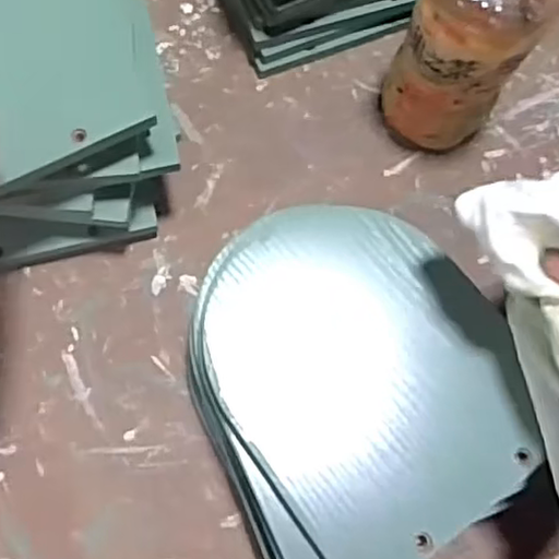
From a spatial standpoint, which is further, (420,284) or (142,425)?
(142,425)

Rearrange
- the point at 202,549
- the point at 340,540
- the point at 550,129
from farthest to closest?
1. the point at 550,129
2. the point at 202,549
3. the point at 340,540

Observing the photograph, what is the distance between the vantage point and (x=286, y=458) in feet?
1.256

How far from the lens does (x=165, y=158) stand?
412 millimetres

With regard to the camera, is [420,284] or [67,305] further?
[67,305]

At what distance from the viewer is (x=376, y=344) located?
1.309ft

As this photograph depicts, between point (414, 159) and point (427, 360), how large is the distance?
17.6 cm

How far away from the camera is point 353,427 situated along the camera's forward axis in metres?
0.388

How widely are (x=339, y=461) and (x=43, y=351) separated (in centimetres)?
20.3

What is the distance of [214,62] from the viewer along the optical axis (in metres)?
0.528

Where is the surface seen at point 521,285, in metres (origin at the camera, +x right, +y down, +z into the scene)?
(0.099, 0.000, 0.321)

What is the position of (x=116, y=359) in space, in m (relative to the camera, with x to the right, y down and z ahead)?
(-0.107, 0.050, 0.466)

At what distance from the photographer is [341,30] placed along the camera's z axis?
1.691ft

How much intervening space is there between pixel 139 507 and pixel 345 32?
1.153 ft

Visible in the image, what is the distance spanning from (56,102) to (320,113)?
20.7cm

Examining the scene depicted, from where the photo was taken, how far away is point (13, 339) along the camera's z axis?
46.2cm

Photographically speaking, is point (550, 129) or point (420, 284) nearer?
point (420, 284)

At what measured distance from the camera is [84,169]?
0.389 m

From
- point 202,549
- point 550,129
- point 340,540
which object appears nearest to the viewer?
point 340,540

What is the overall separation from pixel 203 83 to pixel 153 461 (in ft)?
0.873

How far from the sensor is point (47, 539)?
43.7 centimetres

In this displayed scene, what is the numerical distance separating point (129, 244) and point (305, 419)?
17.6cm

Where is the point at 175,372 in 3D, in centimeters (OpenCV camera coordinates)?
(-6.8, 5.7, 46.5)
